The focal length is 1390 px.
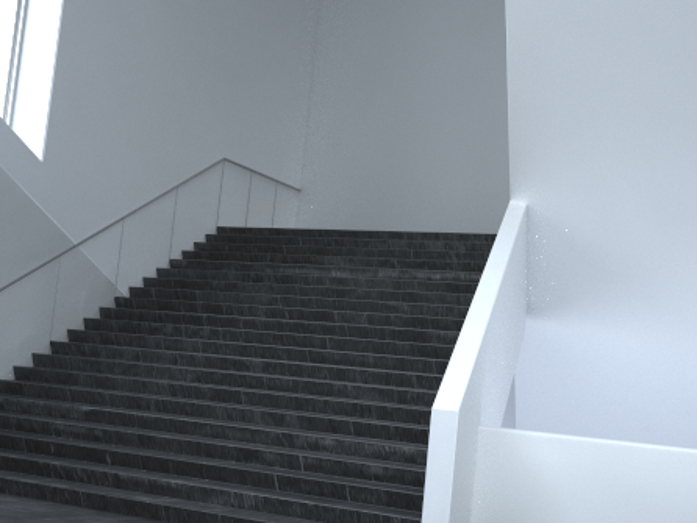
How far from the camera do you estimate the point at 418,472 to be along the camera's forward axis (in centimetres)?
1246

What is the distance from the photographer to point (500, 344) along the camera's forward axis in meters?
14.7

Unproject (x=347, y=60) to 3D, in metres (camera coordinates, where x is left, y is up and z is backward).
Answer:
(0.01, 3.69, -25.31)

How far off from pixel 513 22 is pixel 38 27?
21.0 feet

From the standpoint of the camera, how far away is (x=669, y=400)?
17971 mm

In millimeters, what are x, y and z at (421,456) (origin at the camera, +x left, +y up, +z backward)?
(-681, -1808, -12911)

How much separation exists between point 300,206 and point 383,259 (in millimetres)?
6653

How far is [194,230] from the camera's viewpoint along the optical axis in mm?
21586

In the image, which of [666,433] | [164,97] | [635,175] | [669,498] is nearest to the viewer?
[669,498]

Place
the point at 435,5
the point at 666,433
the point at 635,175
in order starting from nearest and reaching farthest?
the point at 635,175 → the point at 666,433 → the point at 435,5

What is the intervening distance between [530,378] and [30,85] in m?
7.95

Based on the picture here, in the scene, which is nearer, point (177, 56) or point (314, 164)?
point (177, 56)

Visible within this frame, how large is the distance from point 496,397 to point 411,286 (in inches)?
141

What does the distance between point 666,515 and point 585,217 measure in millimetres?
5276

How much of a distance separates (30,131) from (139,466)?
5.46 meters

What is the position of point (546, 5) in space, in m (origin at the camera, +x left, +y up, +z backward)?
(-2.05, 2.66, -14.19)

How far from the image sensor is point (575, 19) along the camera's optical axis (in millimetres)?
14067

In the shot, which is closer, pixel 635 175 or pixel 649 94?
pixel 649 94

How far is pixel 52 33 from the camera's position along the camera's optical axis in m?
17.6

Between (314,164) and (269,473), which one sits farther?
(314,164)

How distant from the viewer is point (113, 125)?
749 inches

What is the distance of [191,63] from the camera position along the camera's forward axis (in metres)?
21.1

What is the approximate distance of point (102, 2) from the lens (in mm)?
18501
